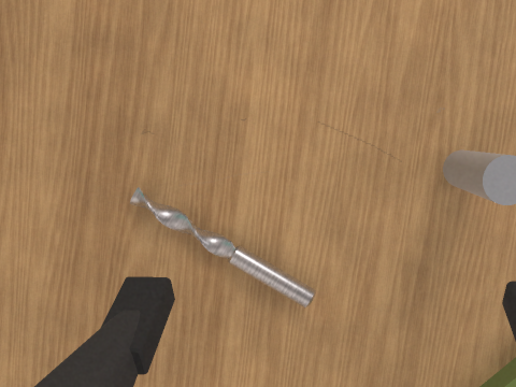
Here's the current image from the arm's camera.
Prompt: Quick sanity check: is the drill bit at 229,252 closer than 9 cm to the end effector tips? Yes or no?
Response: No

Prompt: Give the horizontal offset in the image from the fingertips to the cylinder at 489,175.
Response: 6.3 cm to the right

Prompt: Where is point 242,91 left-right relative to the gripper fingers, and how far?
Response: 5.4 cm to the left

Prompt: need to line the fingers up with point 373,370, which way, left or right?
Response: Right

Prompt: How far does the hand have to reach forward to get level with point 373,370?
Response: 11.4 cm

